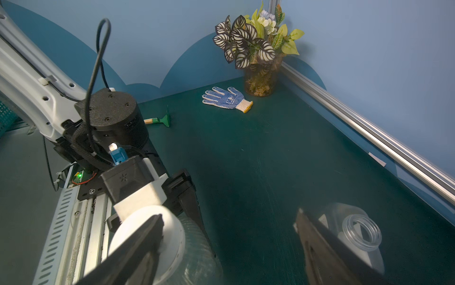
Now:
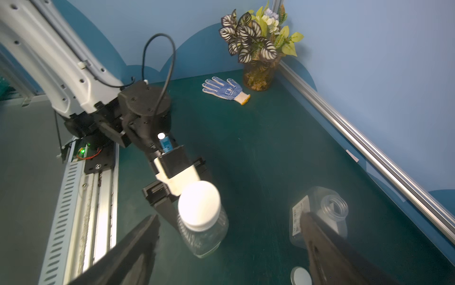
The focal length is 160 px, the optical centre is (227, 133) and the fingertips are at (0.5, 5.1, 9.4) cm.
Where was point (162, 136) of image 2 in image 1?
[113, 147]
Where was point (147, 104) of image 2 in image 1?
[105, 112]
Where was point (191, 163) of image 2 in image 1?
[149, 181]
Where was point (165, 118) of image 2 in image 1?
[131, 128]
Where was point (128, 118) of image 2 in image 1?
[90, 133]
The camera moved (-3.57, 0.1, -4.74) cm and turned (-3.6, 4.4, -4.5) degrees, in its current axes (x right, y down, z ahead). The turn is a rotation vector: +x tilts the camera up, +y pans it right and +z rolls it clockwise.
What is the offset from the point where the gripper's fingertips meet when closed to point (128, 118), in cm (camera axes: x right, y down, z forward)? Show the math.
In image 1: (90, 133)
Lens distortion: small
Without the rotation = (90, 133) rotated by (3.6, -4.4, 4.5) degrees = (67, 110)
Parallax in x = 67 - 128 = -61 px
Pixels from centre = 67 - 227 = -160 px
Depth = (focal length * move right - pixels from centre * move ahead) / parallax = (160 * (-3.57) - (-160) * (-4.74)) / (-61) = (-571.2 - 758.4) / (-61) = -1329.6 / (-61) = 21.8 cm
Right of the camera ≈ -13.6 cm
Down from the camera ≈ -1.9 cm
From the fingertips = (right, down, depth) - fingertips = (-13.6, -1.9, 21.8) - (0.5, 5.1, 9.4) = (-14.1, -7.0, 12.4) cm
Between the fingers? no
